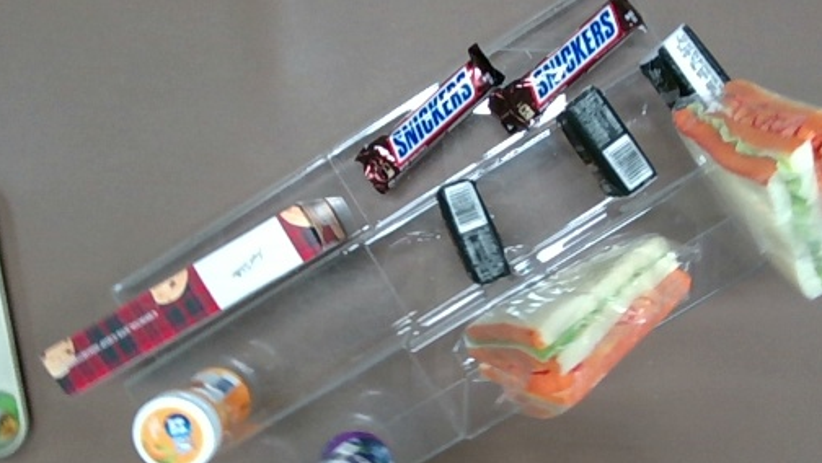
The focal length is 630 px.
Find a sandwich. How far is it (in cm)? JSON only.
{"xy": [547, 344], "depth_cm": 31.4}
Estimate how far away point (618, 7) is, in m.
0.495
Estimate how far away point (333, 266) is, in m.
0.574
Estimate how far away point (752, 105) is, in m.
0.356
